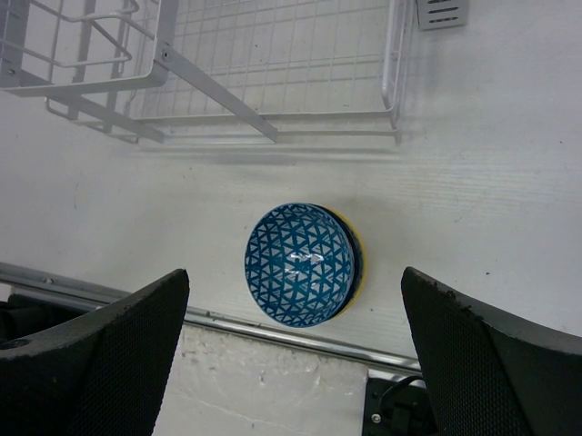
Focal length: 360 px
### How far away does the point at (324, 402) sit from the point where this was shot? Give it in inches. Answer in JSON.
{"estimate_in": 15.5}

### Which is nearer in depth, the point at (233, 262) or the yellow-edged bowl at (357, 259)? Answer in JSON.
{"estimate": "yellow-edged bowl at (357, 259)"}

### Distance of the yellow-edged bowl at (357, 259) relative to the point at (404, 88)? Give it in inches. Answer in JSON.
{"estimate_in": 8.2}

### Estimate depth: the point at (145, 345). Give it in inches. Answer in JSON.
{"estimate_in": 4.1}

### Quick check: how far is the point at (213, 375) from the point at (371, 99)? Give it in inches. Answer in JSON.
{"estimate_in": 15.2}

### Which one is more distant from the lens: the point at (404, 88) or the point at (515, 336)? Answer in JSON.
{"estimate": "point at (404, 88)"}

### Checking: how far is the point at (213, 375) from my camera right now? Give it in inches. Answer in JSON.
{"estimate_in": 17.5}

